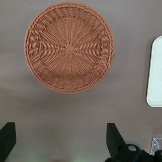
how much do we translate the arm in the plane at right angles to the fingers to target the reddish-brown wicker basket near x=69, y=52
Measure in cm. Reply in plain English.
That's 0.0 centimeters to the right and 6.7 centimeters up.
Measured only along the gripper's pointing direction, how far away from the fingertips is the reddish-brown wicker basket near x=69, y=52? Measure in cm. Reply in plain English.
Approximately 39.6 centimeters.
